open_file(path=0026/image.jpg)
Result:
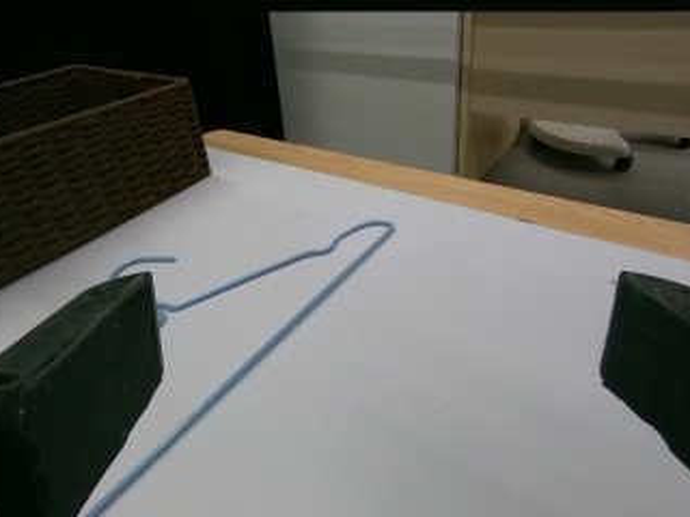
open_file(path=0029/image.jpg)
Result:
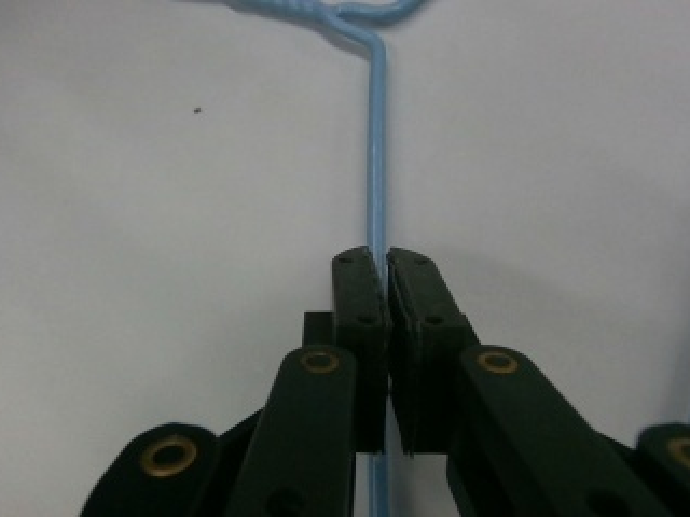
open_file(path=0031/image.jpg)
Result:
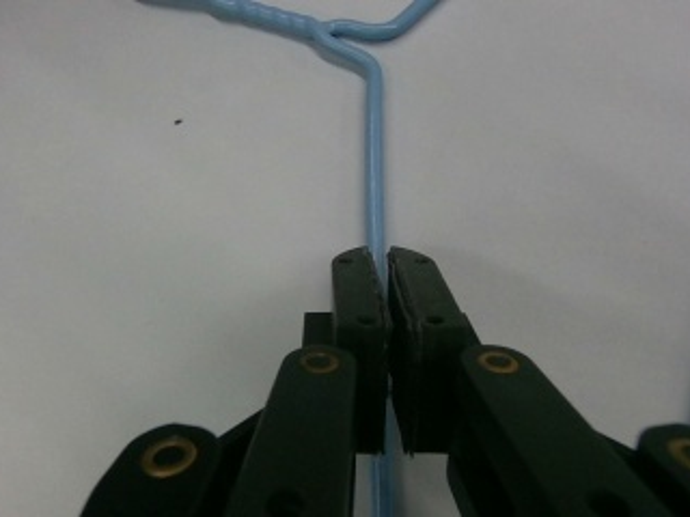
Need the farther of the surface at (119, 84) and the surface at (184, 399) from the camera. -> the surface at (119, 84)
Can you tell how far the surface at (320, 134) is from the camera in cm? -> 12.4 cm
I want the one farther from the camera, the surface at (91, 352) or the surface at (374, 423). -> the surface at (91, 352)
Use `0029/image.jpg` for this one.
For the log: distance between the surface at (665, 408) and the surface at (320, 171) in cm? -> 9.8 cm
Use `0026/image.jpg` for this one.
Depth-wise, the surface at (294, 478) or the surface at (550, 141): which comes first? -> the surface at (294, 478)
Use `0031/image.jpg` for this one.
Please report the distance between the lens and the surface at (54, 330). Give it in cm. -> 11.7 cm
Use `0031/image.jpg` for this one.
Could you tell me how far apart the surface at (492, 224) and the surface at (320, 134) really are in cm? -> 5.0 cm
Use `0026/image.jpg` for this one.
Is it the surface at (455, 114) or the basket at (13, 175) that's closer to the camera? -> the basket at (13, 175)
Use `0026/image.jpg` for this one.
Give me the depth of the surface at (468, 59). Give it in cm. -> 140.0 cm
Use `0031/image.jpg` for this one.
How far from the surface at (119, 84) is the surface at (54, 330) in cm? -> 7.1 cm
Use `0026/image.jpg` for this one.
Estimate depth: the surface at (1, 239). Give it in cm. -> 41.9 cm
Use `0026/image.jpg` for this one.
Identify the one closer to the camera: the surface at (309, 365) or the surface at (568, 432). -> the surface at (568, 432)
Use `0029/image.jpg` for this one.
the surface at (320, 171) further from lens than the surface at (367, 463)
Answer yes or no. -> yes
